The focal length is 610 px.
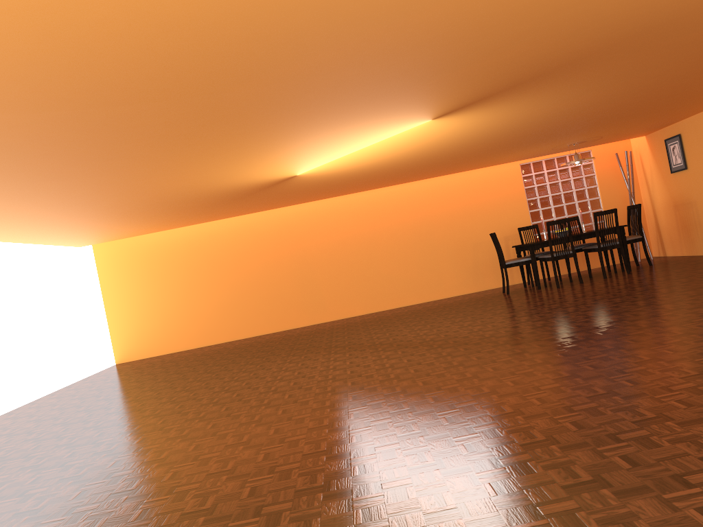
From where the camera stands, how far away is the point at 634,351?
131 inches

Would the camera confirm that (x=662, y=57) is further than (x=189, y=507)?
Yes

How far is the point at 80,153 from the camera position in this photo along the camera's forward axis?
11.7ft

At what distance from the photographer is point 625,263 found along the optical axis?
23.9ft

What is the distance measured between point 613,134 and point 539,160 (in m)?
1.42

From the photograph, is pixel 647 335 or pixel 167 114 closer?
pixel 167 114

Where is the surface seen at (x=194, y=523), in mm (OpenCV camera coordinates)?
(-541, 898, 2099)

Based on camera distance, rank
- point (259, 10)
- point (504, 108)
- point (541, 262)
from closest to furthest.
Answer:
1. point (259, 10)
2. point (504, 108)
3. point (541, 262)

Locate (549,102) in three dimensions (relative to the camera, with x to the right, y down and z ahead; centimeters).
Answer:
(156, -127, 481)

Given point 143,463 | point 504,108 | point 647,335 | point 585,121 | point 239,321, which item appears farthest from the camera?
point 239,321

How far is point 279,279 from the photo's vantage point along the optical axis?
8.83 meters

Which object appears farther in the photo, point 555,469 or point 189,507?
point 189,507

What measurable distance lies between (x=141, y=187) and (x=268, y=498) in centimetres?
344

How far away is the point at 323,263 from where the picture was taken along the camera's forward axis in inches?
348

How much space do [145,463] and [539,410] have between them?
1.90 metres

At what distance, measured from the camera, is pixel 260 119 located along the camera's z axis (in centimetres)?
359

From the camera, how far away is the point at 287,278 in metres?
8.84

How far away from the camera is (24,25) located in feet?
6.30

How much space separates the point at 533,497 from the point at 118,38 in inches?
80.2

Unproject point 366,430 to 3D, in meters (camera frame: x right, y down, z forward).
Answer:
(0.07, 0.78, 2.82)

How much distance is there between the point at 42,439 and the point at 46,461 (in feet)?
2.57

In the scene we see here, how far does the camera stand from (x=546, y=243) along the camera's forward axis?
750 centimetres

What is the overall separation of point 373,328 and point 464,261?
2.54 metres
